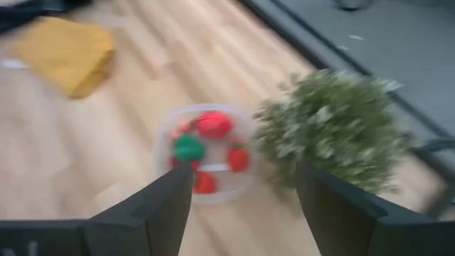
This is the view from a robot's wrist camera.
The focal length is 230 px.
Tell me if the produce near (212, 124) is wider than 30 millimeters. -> yes
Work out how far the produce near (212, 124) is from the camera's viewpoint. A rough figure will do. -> 16 inches
